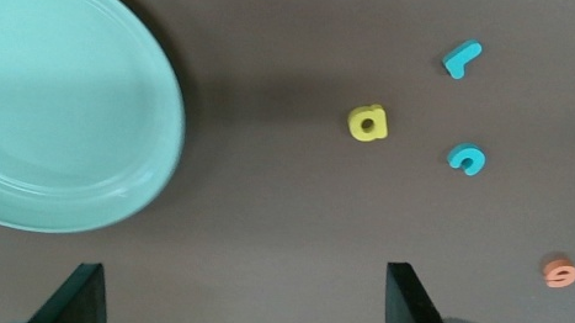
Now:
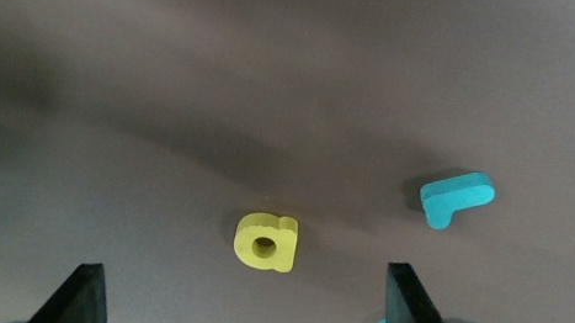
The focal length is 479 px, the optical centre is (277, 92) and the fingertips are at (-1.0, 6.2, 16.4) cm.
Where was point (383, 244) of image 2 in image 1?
[434, 98]
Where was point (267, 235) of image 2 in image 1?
[367, 117]
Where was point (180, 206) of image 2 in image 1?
[313, 118]
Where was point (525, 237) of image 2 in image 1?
[510, 67]
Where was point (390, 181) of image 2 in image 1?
[424, 60]
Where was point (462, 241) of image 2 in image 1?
[475, 79]
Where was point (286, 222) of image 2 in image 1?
[375, 106]
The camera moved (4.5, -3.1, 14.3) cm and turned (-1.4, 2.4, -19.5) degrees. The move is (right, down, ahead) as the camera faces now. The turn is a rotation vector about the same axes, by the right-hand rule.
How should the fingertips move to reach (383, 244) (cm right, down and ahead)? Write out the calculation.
In image 1: (434, 98)
Lens distortion: small
Without the rotation = (434, 98) rotated by (1.4, -2.4, 19.5) degrees = (403, 135)
Disparity in y = 135 - 244 = -109 px
Pixels from centre = 135 - 92 = 43 px
Depth = (focal length * move down - pixels from centre * move ahead) / disparity = (479 * (-3.1) - 43 * 14.3) / (-109) = (-1484.9 - 614.9) / (-109) = -2099.8 / (-109) = 19.3 cm
Right of the camera = (x - centre x) * depth / focal length = (383 - 277) * 19.3 / 479 = 4.3 cm
Down from the camera = (y - centre y) * depth / focal length = (244 - 92) * 19.3 / 479 = 6.1 cm
From the fingertips = (right, down, depth) - fingertips = (4.3, 6.1, 19.3) - (-1.0, 6.2, 16.4) = (5.3, -0.1, 2.9) cm
Between the fingers? no
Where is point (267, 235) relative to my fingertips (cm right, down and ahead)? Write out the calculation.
In image 1: (367, 117)
Lens distortion: small
Without the rotation = (367, 117) rotated by (1.4, -2.4, 19.5) degrees = (335, 130)
Disparity in y = 130 - 235 = -105 px
Pixels from centre = 130 - 92 = 38 px
Depth = (focal length * move down - pixels from centre * move ahead) / disparity = (479 * (-3.1) - 38 * 14.3) / (-105) = (-1484.9 - 543.4) / (-105) = -2028.3 / (-105) = 19.3 cm
Right of the camera = (x - centre x) * depth / focal length = (267 - 277) * 19.3 / 479 = -0.4 cm
Down from the camera = (y - centre y) * depth / focal length = (235 - 92) * 19.3 / 479 = 5.8 cm
From the fingertips = (right, down, depth) - fingertips = (-0.4, 5.8, 19.3) - (-1.0, 6.2, 16.4) = (0.6, -0.4, 2.9) cm
Between the fingers? no
